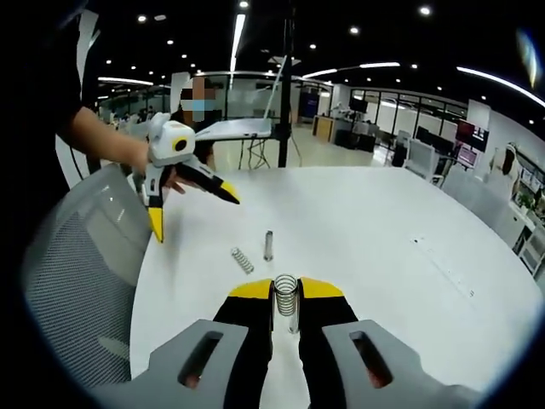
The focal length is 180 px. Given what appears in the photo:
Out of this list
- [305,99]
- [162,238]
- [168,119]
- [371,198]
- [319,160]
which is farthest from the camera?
[305,99]

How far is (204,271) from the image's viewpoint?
25.9 centimetres

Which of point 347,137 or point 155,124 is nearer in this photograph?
point 155,124

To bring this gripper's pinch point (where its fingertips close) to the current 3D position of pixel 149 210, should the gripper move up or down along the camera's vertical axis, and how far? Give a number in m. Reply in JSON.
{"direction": "up", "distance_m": 0.049}

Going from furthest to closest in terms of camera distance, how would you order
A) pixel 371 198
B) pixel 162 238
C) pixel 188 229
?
pixel 371 198, pixel 188 229, pixel 162 238

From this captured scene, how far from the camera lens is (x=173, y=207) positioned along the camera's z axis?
1.332ft

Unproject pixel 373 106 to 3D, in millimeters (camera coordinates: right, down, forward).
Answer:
(3168, -3209, 4900)

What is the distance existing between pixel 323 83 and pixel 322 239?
6493mm

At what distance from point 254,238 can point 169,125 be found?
0.25m

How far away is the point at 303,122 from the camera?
5.56 metres

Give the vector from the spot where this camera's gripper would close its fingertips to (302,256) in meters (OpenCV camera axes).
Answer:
(0.037, 0.038, 0.184)

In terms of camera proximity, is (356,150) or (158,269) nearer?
(158,269)

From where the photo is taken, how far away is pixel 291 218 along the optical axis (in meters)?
0.41

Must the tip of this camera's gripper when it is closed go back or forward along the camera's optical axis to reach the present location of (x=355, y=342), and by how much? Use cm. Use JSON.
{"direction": "back", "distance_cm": 7.7}

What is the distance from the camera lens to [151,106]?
3.93 m

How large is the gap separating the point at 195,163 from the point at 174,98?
589.0 cm

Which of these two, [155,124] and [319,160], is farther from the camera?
[319,160]

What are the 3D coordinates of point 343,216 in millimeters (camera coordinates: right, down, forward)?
(161, 38, 435)

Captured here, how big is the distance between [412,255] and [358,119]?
17.942 ft

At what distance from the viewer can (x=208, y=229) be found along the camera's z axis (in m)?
0.35

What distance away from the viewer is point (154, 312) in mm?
173

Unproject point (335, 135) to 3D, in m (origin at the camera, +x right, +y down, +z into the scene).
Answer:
(1.578, -1.851, 4.665)

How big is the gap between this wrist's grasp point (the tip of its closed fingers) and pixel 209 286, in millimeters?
169

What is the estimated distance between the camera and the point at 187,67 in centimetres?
395.6

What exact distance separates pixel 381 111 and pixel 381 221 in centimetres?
609.0

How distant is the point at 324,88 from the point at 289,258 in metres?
6.52

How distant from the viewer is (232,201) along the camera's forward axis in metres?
0.32
